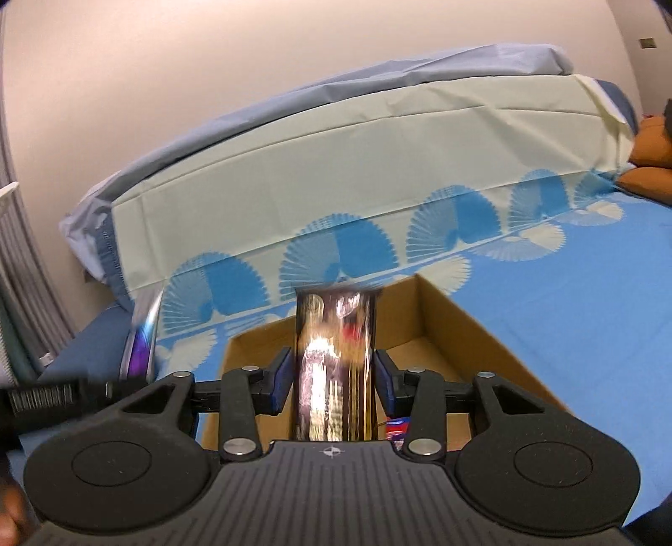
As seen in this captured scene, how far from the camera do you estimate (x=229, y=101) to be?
0.727 meters

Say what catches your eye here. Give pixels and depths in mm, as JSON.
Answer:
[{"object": "dark snack packet", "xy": [334, 370], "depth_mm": 130}, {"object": "blue patterned sheet", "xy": [567, 303], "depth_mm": 419}, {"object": "pale draped backrest", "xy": [357, 168], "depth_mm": 672}, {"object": "open cardboard box", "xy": [445, 319], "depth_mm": 359}]

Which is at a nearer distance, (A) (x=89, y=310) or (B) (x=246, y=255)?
(B) (x=246, y=255)

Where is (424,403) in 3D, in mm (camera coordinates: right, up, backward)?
(24, -31, -74)

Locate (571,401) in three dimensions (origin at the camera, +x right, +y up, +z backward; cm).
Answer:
(28.1, -14.2, -26.9)

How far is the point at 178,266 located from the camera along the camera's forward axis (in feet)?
2.173

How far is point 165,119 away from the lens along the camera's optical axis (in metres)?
0.713

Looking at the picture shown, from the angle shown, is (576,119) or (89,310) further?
(89,310)

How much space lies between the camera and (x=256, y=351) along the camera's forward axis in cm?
42.7

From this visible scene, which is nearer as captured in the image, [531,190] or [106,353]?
[106,353]

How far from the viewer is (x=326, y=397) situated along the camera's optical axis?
12.2cm

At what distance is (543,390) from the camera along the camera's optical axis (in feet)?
0.589

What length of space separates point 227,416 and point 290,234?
629 mm

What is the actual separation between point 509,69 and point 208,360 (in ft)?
3.723

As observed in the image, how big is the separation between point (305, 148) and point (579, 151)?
84.7 centimetres

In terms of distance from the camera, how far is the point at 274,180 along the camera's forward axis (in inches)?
26.01

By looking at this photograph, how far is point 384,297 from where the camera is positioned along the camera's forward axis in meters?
0.421

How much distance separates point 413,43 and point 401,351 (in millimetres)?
871
